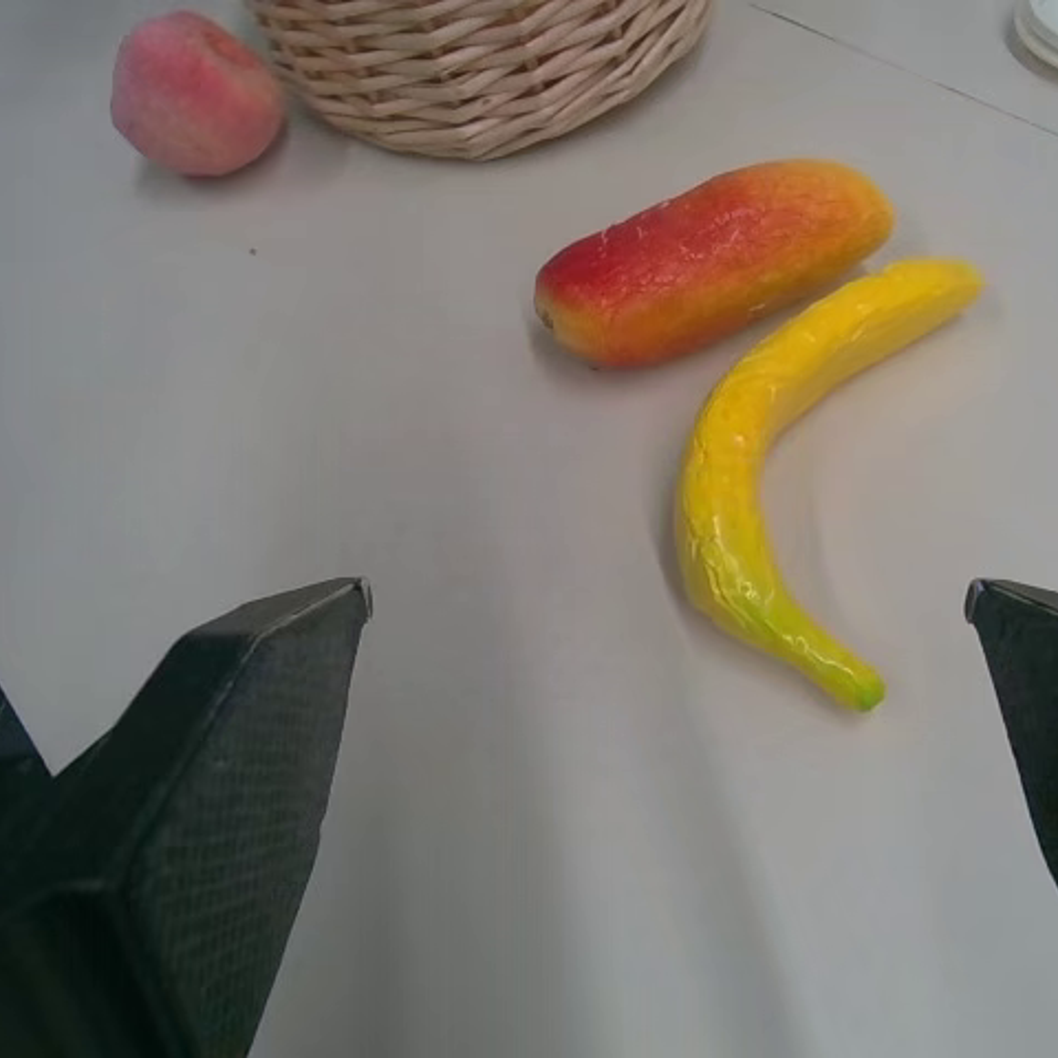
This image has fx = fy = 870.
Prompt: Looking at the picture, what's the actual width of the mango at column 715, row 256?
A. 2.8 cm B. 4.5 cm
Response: B

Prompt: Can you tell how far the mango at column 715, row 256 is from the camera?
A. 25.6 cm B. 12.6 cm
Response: A

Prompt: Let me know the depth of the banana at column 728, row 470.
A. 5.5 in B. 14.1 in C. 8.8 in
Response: C

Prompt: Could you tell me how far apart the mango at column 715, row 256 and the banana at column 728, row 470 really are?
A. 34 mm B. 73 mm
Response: B

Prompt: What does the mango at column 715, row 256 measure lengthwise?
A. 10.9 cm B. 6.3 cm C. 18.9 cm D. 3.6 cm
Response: A

